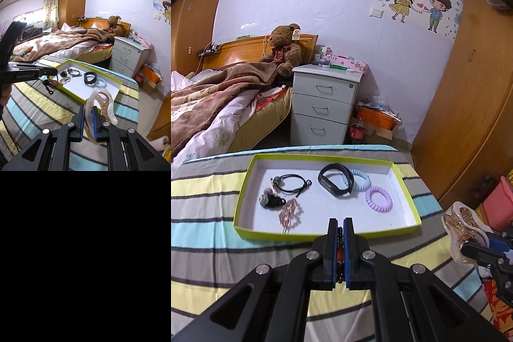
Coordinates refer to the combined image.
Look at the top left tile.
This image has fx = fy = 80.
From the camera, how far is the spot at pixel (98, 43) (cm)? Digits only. 95.7
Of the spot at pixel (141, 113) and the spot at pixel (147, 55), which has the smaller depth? spot at pixel (141, 113)
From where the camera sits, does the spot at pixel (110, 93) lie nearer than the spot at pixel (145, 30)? Yes
